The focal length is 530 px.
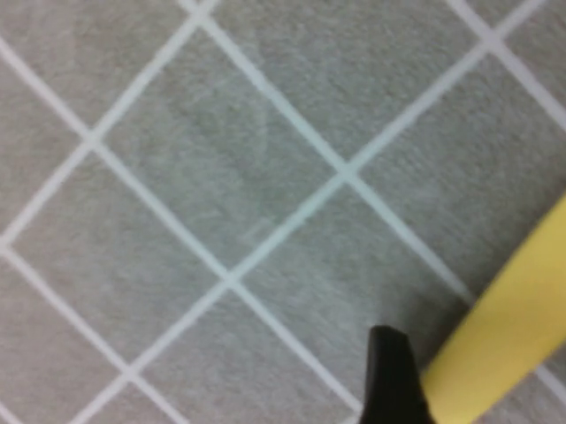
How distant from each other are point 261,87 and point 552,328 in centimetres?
7.6

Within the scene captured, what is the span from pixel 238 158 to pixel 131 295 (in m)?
0.044

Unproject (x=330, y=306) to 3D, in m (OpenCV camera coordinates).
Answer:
(0.013, 0.020, 0.124)

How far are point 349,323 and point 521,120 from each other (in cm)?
5.7

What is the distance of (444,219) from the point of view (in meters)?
0.115

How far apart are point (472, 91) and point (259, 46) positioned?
4.4 centimetres

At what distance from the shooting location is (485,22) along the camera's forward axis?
0.104 metres

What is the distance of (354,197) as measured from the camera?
0.117 meters

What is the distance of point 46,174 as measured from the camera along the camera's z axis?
0.419 ft

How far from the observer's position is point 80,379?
0.140 metres

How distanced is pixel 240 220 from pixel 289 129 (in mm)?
24

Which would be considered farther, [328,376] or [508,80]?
[328,376]

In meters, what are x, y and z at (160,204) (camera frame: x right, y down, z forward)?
(-0.027, -0.003, 0.125)

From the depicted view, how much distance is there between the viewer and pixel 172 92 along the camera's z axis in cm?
11.8

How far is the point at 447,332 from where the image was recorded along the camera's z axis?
0.121 metres

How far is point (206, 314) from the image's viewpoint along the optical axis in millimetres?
130

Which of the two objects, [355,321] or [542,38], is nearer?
[542,38]

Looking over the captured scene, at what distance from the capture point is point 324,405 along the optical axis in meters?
0.130

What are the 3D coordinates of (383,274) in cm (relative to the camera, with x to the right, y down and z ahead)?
(2.4, 1.2, 12.0)

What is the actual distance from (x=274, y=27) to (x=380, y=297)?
63 mm
